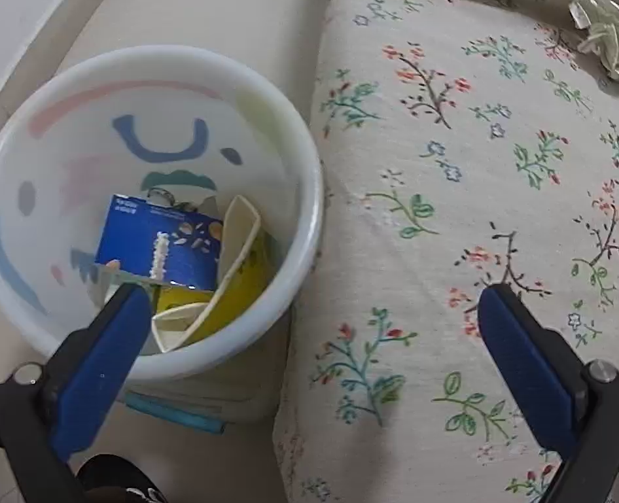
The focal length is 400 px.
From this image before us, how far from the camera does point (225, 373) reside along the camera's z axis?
1.072ft

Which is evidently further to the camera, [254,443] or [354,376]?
[254,443]

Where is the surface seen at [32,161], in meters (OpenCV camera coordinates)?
(-0.169, -0.047, 0.199)

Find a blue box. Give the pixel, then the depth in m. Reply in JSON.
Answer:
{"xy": [160, 241], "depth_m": 0.287}

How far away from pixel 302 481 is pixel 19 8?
685mm

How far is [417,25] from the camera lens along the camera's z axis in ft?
0.72

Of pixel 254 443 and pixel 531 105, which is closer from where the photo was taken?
pixel 531 105

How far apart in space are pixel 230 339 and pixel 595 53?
34.8 centimetres

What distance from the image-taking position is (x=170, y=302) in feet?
0.97

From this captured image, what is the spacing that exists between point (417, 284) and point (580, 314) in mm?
91

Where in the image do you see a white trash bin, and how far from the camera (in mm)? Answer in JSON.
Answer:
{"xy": [23, 185], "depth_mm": 195}

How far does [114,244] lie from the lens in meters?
0.27

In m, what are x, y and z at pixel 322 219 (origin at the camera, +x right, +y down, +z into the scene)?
(0.006, -0.015, 0.186)

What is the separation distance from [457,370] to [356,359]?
42 mm

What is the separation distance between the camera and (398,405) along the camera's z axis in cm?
14.6

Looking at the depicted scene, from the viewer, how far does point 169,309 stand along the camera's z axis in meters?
0.29

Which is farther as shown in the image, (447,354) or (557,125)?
(557,125)

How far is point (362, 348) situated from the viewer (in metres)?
0.15

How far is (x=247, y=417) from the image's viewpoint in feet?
1.04
